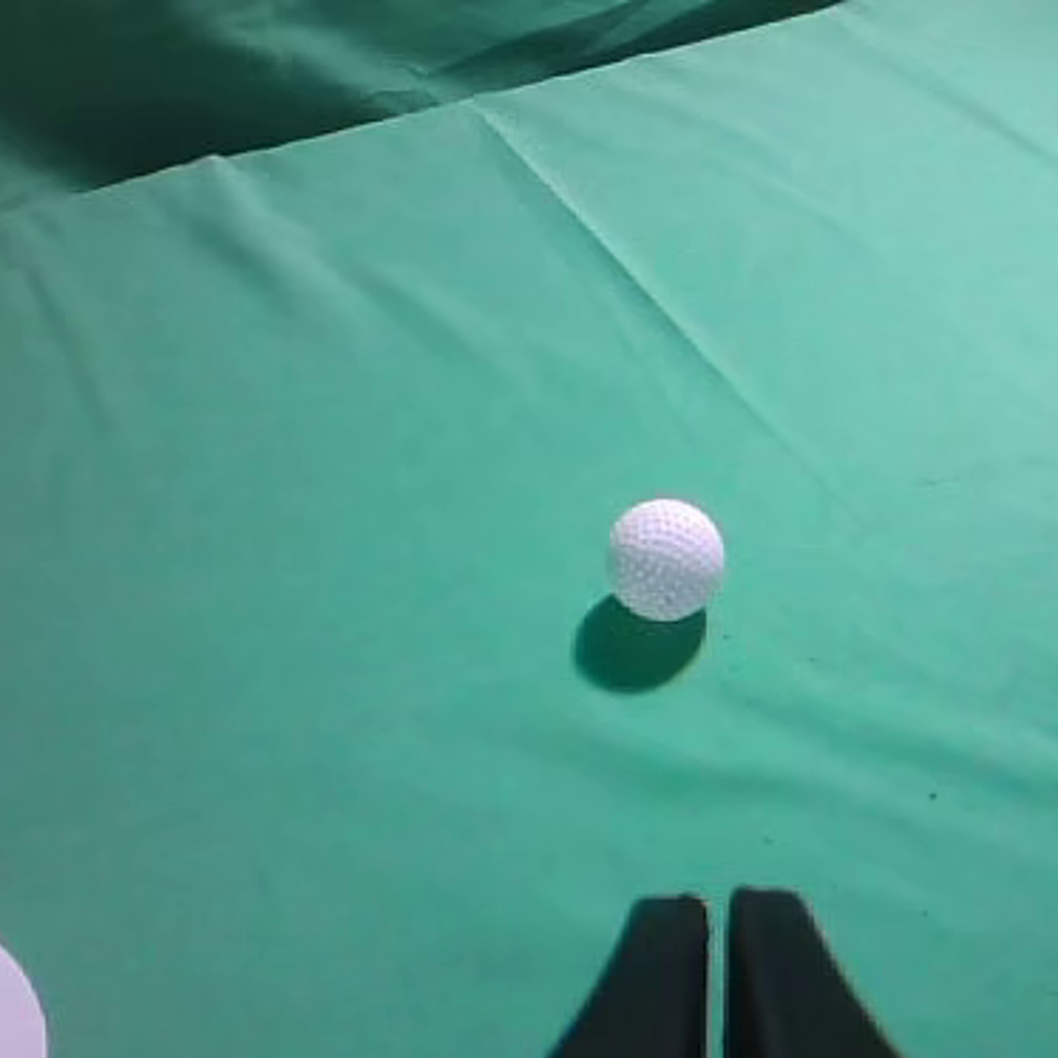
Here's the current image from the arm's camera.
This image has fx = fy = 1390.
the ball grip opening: 4 cm
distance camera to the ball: 44 cm
